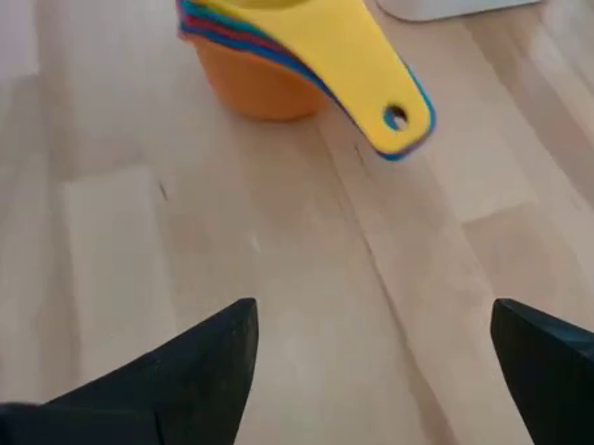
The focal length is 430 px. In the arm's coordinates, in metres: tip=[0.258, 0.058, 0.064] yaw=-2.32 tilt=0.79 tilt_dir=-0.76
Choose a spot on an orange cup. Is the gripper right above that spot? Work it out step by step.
Orange cup: at (258, 86)
Where the gripper would land: (363, 366)
Error right in the image ≈ -0.051 m
Error up in the image ≈ 0.125 m
Image right, in the arm's axes = (cos(yaw), sin(yaw)) = (cos(-2.32), sin(-2.32)) = (-0.681, -0.732)
Image up, in the arm's axes = (-sin(yaw), cos(yaw)) = (0.732, -0.681)
Move = error right * image right + error up * image up = -0.051 * (-0.681, -0.732) + 0.125 * (0.732, -0.681) = (0.126, -0.048) m
New position = tip + move = (0.258, 0.058) + (0.126, -0.048) = (0.384, 0.010) m
Distance to move = sqrt(0.126^2 + (-0.048)^2) = 0.135 m
Lined up (within 0.02 m)? 0.135 >= 0.02, so no
